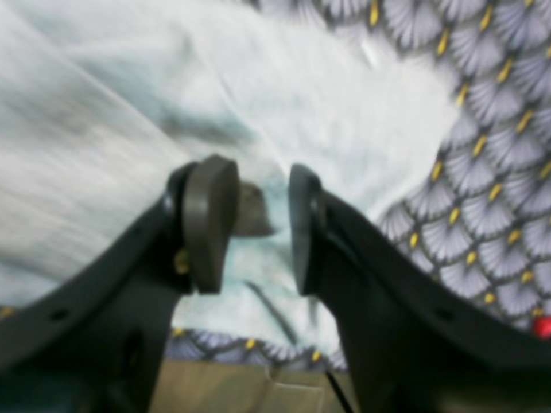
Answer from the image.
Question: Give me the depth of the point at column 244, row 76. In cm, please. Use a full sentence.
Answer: The depth of the point at column 244, row 76 is 11.7 centimeters.

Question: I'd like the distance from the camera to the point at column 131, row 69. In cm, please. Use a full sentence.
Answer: From the viewpoint of this photo, the point at column 131, row 69 is 10.6 centimeters away.

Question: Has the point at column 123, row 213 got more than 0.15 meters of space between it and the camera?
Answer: Nope.

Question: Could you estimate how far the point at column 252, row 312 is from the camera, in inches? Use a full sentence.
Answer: The distance between the lens and the point at column 252, row 312 is 6.2 inches.

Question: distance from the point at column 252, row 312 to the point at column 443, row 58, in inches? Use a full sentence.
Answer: Going straight from the point at column 252, row 312 to the point at column 443, row 58 covers 6.2 inches.

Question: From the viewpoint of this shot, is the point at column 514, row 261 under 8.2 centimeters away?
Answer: Nope.

